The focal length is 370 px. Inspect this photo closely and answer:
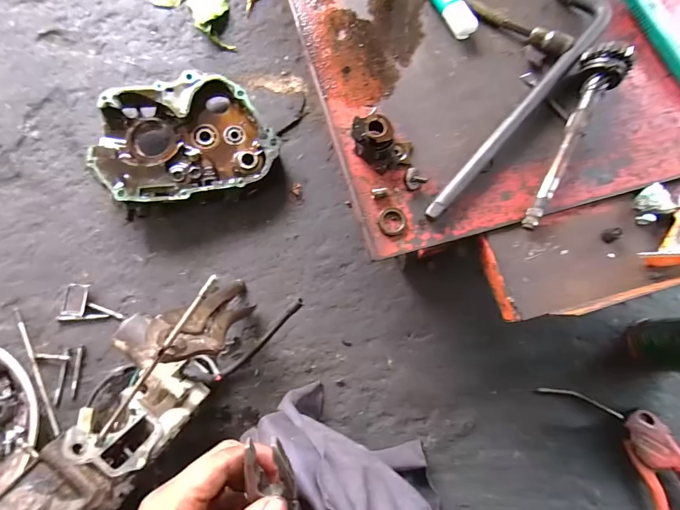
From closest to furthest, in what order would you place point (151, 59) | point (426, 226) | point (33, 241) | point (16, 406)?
point (426, 226) → point (16, 406) → point (33, 241) → point (151, 59)

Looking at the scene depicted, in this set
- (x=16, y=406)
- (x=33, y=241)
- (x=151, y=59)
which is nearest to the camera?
(x=16, y=406)

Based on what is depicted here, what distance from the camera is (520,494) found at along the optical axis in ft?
1.581

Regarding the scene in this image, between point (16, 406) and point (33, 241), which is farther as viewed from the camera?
point (33, 241)

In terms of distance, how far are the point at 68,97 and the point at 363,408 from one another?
633 mm

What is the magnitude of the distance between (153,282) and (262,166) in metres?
0.222

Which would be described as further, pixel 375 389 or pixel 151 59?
pixel 151 59

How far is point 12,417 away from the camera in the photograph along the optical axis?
43.7cm

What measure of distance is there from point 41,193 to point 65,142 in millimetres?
85

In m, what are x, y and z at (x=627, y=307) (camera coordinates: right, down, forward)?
(0.384, 0.069, 0.540)

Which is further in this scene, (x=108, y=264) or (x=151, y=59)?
(x=151, y=59)

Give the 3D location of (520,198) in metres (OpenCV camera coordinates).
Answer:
(0.174, -0.057, 0.376)

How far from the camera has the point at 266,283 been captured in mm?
506

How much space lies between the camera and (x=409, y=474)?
469 mm

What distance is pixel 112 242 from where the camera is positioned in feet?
1.626

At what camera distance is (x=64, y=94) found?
0.527m

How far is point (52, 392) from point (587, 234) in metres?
0.645

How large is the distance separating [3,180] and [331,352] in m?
0.547

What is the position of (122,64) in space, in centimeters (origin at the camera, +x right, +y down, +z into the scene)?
(-34.8, -30.5, 54.3)

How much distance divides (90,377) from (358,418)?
35.2cm

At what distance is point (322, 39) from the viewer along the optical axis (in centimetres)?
39.0

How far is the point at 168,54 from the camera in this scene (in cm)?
55.5

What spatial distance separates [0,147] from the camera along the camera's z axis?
505mm
